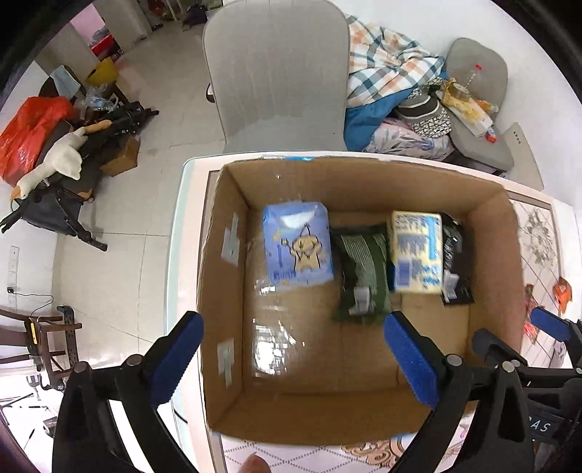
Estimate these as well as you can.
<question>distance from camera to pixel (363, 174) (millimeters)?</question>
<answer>199</answer>
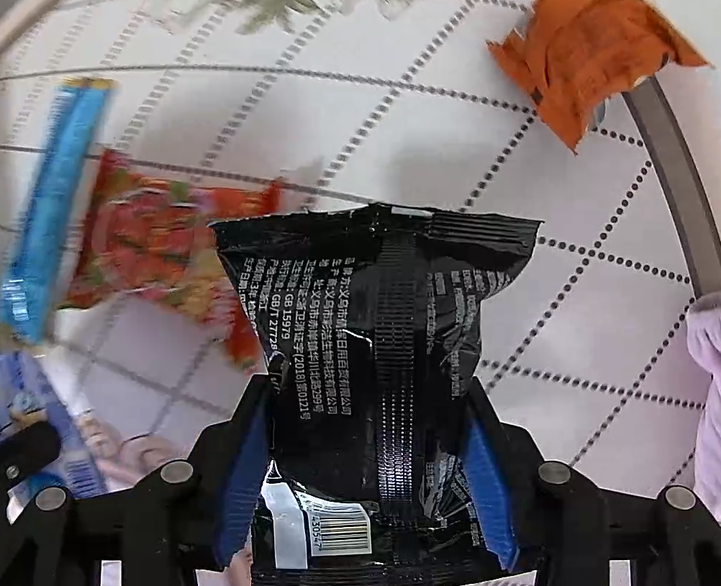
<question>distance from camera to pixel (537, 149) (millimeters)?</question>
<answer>170</answer>
